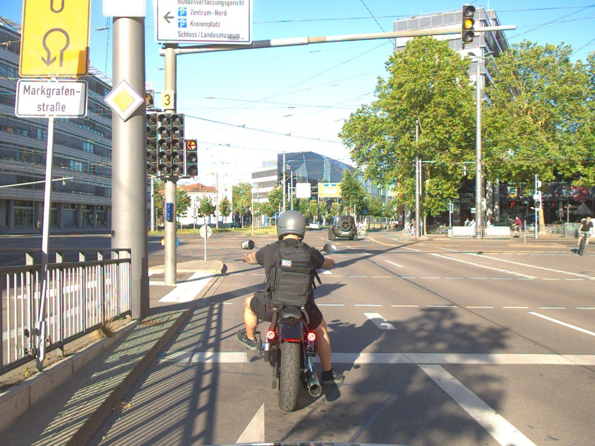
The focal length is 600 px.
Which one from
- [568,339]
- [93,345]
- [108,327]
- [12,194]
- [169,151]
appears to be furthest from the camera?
[12,194]

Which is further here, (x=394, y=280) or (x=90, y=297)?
(x=394, y=280)

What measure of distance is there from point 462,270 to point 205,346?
45.0ft

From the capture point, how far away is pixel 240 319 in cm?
938

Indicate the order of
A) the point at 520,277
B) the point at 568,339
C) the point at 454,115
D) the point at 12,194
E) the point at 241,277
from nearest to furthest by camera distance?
the point at 568,339 < the point at 241,277 < the point at 520,277 < the point at 454,115 < the point at 12,194

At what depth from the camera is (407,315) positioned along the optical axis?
32.6 feet

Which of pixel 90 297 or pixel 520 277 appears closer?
pixel 90 297

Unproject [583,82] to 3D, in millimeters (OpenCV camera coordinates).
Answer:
(30084, -14084, 64017)

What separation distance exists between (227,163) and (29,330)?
39555 millimetres

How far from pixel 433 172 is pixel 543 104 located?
12.7 m

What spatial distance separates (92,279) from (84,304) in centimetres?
40

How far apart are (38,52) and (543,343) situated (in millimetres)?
6718

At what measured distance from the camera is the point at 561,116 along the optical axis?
61188 mm

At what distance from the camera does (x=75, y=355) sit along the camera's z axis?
544cm

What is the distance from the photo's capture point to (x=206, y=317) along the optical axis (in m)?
9.60

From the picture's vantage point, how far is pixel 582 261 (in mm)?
23992

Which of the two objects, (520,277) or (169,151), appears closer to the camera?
(169,151)

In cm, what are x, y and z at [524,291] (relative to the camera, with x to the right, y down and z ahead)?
(518, 148, 1387)

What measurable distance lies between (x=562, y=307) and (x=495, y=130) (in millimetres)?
55028

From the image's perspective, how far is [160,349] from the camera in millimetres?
6816

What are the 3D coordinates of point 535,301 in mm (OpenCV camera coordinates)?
(4703, 1484, 12000)

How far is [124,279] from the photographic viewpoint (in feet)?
26.4

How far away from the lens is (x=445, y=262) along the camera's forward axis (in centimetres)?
2293
